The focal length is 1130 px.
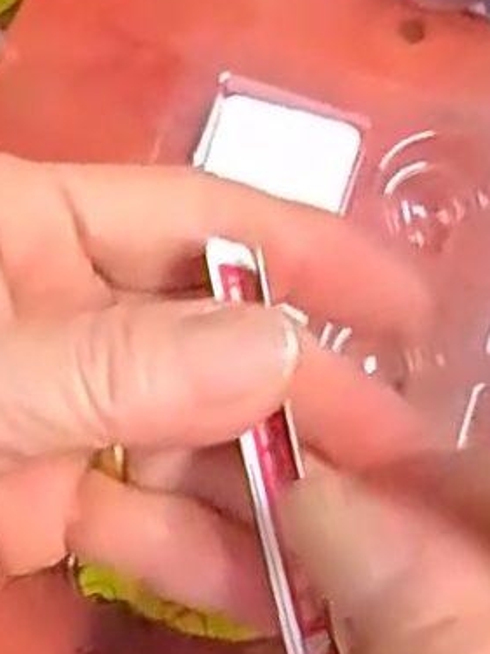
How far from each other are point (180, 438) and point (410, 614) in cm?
4.1

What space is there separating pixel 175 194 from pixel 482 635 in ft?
0.27

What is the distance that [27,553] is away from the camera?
0.18m

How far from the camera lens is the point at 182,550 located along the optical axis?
0.572 feet

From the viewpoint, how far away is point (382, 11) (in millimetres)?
267

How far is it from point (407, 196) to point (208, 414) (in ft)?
0.35

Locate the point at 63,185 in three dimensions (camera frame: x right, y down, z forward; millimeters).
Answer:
(-27, -21, 171)

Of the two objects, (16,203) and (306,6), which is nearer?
(16,203)

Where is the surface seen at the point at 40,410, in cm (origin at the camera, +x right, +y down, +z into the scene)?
(-2.8, 1.1, 15.2)

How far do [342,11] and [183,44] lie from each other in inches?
1.50

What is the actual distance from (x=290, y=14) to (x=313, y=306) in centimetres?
10.4

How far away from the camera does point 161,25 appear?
261 millimetres

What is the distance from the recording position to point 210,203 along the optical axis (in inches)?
6.99

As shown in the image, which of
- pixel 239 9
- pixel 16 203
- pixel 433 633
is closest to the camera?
pixel 433 633

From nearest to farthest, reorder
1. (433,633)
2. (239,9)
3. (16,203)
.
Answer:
(433,633) < (16,203) < (239,9)

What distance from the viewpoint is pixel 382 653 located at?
13.7 centimetres

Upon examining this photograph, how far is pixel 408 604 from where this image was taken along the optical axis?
0.448 ft

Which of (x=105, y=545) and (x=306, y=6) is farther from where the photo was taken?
(x=306, y=6)

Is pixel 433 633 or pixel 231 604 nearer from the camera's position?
pixel 433 633

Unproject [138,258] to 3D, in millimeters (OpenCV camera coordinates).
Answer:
(-17, -10, 175)

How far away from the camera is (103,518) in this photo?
0.18 m

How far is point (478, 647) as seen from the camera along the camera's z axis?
0.13 metres
